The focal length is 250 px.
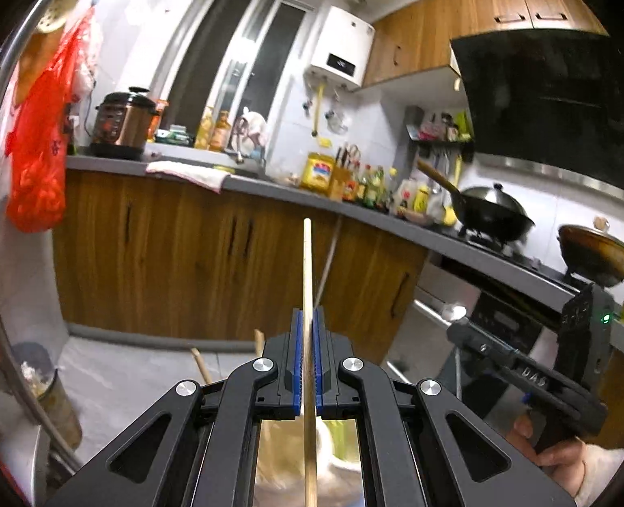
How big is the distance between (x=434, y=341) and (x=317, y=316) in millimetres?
614

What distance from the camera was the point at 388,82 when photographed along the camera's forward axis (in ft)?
3.65

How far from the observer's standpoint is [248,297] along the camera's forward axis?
3.327 ft

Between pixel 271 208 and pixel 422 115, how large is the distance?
1.18 metres

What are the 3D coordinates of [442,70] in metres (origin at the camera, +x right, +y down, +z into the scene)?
(0.591, -0.828, 0.784)

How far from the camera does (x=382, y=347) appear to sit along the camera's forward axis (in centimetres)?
75.7

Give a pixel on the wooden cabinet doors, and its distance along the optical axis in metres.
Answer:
[179, 263], 0.843 metres

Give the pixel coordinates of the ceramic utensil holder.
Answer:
(342,469)

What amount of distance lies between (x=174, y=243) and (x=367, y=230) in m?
0.71

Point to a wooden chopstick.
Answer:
[308,279]

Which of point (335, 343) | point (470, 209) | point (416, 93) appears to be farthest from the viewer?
point (416, 93)

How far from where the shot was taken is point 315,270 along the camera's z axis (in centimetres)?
110.7

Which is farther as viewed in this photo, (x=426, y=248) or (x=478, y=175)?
(x=478, y=175)

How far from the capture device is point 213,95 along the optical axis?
1.24 meters

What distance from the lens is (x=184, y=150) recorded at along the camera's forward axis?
1172mm

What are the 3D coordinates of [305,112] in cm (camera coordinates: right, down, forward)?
(-4.0, -87.3, 137.6)

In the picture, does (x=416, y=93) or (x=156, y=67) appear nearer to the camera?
(x=156, y=67)

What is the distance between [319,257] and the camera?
109.2cm

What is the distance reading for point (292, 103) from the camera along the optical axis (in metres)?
1.33

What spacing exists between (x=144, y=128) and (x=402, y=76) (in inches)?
49.41
